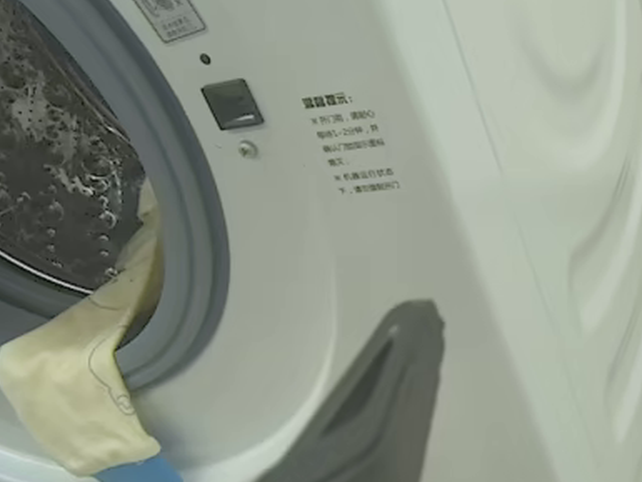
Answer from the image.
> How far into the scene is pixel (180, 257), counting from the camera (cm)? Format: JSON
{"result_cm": 46.8}
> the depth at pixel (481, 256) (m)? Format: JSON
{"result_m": 0.364}
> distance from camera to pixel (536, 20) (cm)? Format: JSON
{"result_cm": 43.5}
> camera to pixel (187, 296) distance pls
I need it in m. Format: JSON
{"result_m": 0.485}
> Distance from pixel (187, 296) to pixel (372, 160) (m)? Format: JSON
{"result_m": 0.170}
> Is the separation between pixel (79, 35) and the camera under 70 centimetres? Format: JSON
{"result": true}
